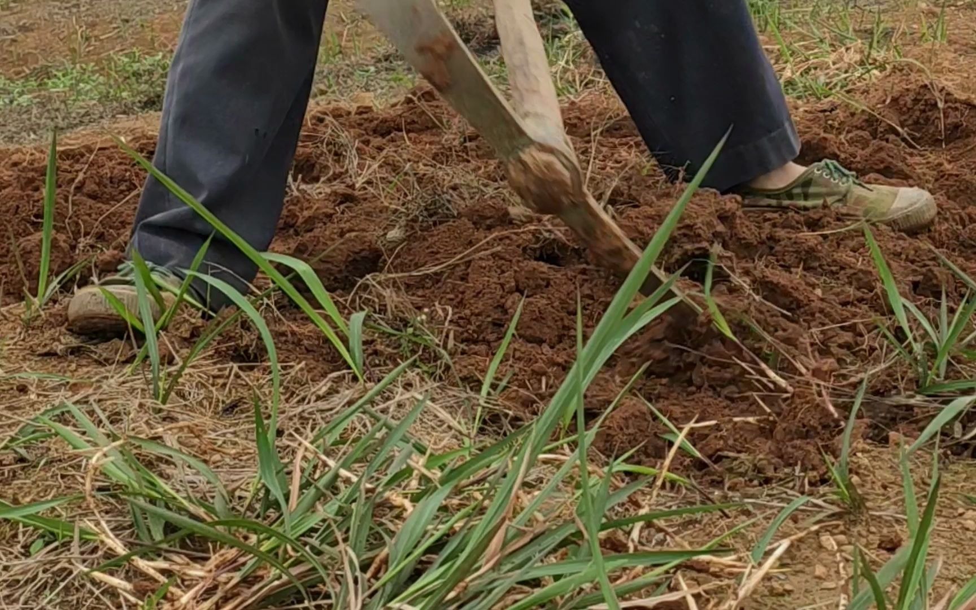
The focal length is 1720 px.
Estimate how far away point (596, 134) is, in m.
2.617
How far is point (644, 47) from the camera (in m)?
2.332
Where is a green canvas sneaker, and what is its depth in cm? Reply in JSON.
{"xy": [848, 197], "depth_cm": 232.2}
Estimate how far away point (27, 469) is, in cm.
175.5
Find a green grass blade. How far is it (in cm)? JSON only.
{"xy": [588, 501], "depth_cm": 146.7}
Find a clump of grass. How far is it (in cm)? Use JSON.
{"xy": [844, 460], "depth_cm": 169.8}
